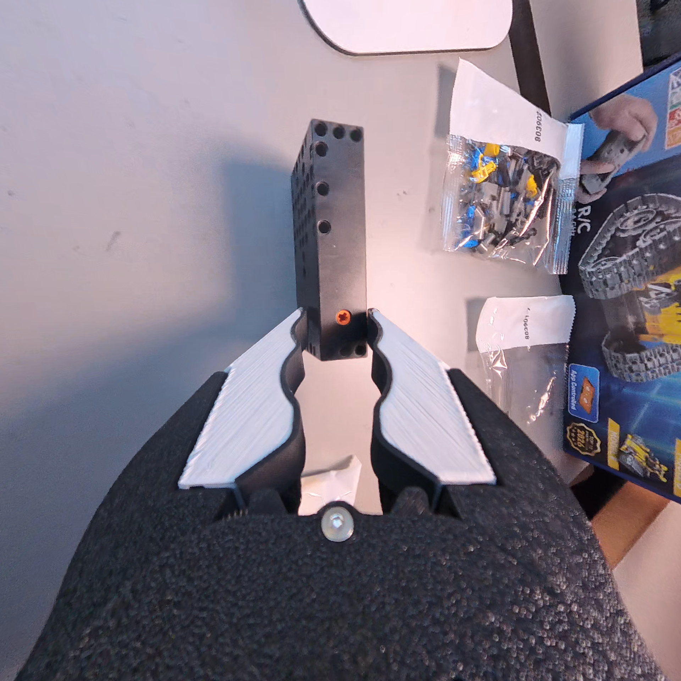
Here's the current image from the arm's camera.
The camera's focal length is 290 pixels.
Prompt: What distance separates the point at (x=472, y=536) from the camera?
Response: about 2.0 in

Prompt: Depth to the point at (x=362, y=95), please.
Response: about 7.2 in

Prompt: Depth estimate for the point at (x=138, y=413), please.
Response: about 6.1 in

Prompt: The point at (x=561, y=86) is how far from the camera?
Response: about 9.7 in

